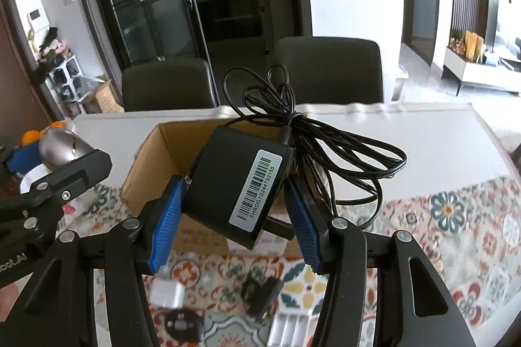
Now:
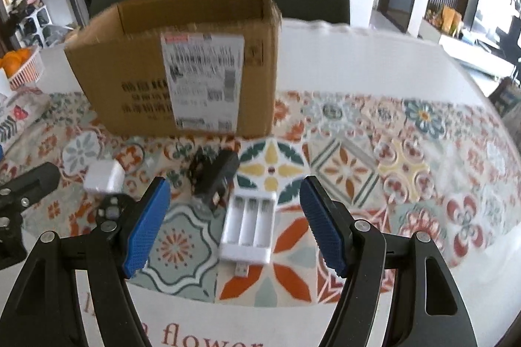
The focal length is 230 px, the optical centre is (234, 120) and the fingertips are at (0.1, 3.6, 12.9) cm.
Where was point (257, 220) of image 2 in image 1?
[295, 329]
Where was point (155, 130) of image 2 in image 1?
[209, 253]
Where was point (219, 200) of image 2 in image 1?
[266, 314]
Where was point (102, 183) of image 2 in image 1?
[168, 301]
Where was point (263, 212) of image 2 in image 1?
[301, 323]
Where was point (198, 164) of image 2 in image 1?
[249, 284]
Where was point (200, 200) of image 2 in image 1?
[253, 320]
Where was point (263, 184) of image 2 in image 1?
[301, 300]
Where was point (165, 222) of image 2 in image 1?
[222, 328]
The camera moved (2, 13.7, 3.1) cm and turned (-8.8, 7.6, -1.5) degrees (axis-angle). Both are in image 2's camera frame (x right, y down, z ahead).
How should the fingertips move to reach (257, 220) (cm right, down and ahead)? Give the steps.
Match in image 1: (295, 329)
Lens distortion: too large to triangulate
Depth by eye ≈ 21.1 cm
Right of the camera ≈ 2.3 cm
Down from the camera ≈ 9.9 cm
Offset = (right, down, depth) - fingertips = (2.3, 9.9, 21.1) - (0.1, 3.6, 12.9) = (2.2, 6.3, 8.2) cm
Between the fingers? no
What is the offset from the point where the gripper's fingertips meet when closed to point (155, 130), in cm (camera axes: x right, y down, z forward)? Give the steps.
Match in image 1: (209, 253)
Lens distortion: too large to triangulate
Depth by eye ≈ 29.1 cm
Right of the camera ≈ -10.5 cm
Down from the camera ≈ 1.4 cm
Offset = (right, down, depth) - fingertips = (-10.5, 1.4, 29.1) - (0.1, 3.6, 12.9) = (-10.6, -2.2, 16.2) cm
Between the fingers? no
